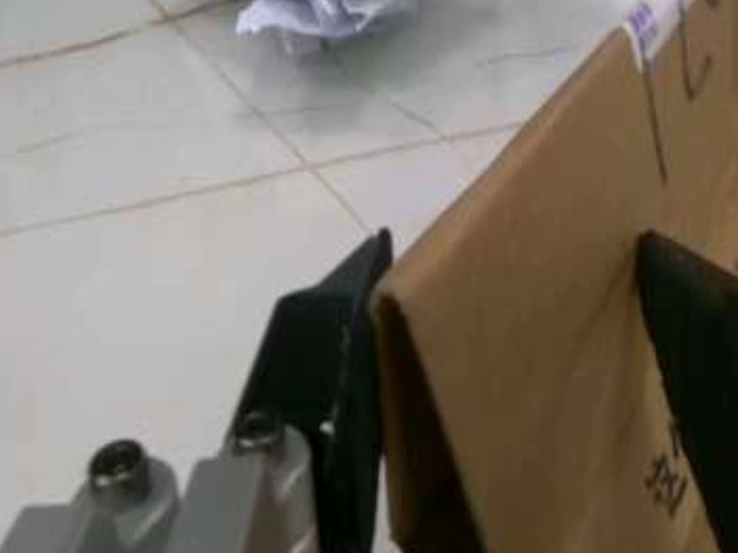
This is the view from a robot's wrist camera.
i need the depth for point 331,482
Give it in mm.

About 89 mm.

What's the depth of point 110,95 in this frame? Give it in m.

Looks like 0.308 m.

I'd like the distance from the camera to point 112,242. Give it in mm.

251 mm, roughly.

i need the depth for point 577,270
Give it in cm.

Maybe 11.7 cm.

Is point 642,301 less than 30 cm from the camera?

yes

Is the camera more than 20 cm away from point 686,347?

no

